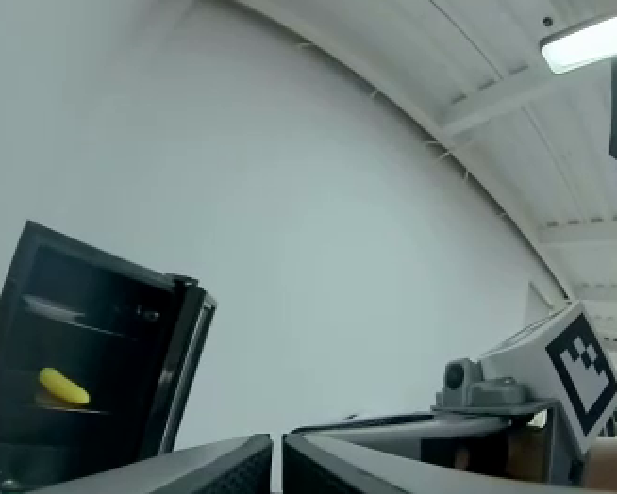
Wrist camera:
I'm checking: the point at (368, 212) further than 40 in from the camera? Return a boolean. True
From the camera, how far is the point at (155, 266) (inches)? 46.2
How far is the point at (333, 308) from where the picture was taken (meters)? 1.615
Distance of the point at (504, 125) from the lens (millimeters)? 2075
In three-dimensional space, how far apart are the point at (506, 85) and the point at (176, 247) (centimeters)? 228.7
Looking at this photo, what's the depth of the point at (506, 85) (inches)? 65.9
